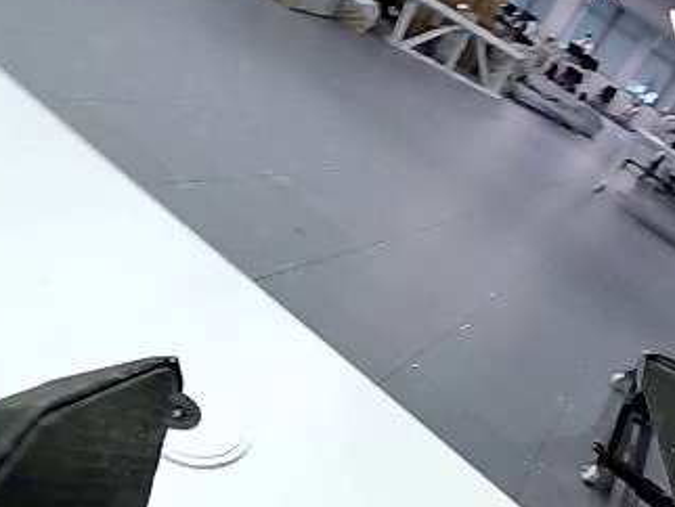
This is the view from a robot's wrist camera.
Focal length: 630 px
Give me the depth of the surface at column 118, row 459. 8.1 centimetres
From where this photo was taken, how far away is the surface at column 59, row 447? 6.9 centimetres
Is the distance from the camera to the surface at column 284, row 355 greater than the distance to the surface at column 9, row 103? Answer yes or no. no
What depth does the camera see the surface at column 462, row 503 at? 36.1 centimetres
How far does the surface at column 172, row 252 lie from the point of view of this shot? 45.8 centimetres
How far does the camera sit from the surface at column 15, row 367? 31.1 centimetres
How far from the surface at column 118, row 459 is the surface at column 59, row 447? 1.3 centimetres
